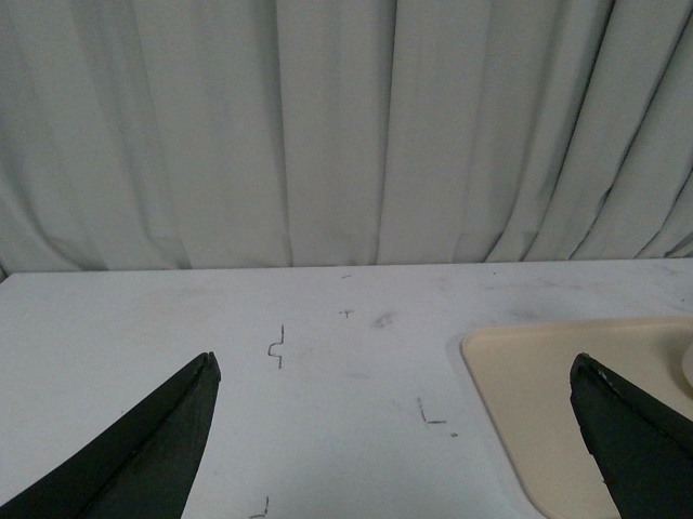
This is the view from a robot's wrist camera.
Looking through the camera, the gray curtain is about 491 millimeters away.
